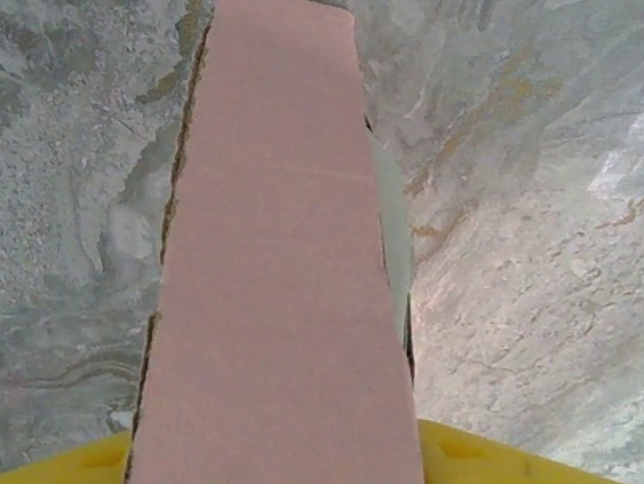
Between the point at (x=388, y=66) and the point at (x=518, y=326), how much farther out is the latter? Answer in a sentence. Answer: The front-to-back separation from the point at (x=388, y=66) back to the point at (x=518, y=326) is 57mm.
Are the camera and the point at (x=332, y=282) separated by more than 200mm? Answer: no
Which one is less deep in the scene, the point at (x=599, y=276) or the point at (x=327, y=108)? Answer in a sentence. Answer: Of the point at (x=599, y=276) and the point at (x=327, y=108), the camera is closer to the point at (x=327, y=108).
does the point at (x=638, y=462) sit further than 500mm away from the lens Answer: no
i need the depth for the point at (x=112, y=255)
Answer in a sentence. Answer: The camera sees the point at (x=112, y=255) at a depth of 217mm.
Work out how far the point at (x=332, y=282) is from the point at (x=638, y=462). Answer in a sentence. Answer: A string stretched from the point at (x=332, y=282) to the point at (x=638, y=462) would measure 219mm.
